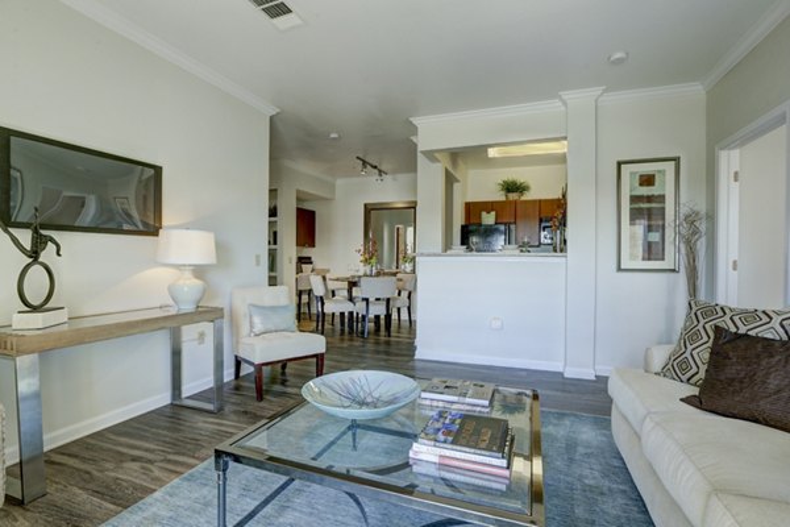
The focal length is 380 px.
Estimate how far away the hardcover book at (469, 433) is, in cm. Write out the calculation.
Opposite edges: (423, 427), (506, 441)
Actual span ≈ 31.2 cm
Span in pixels = √((506 − 423)² + (441 − 427)²) = 84 px
Distance = focal length × actual span ÷ span in pixels = 380 × 31.2 ÷ 84 = 141.1 cm
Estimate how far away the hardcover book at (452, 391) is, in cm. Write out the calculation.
Opposite edges: (420, 387), (493, 396)
Actual span ≈ 36.8 cm
Span in pixels = √((493 − 420)² + (396 − 387)²) = 74 px
Distance = focal length × actual span ÷ span in pixels = 380 × 36.8 ÷ 74 = 189.0 cm
